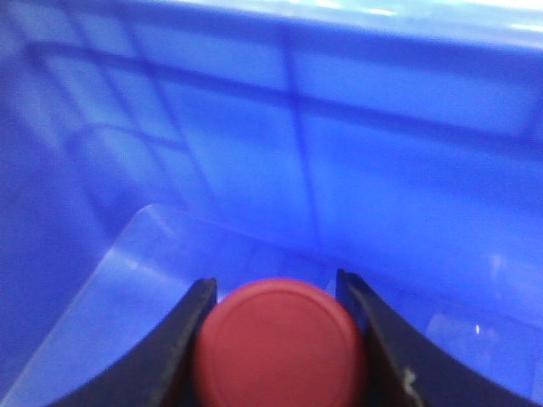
The offset in depth of the point at (495, 212) relative to the point at (180, 381) is 5.8 cm.
The point at (120, 14) has a depth from the camera of 13.9 cm.
The estimated distance from the point at (120, 14) to the point at (495, 212) is 13.8 cm.
The point at (204, 383) appears at a camera distance of 8.2 cm.
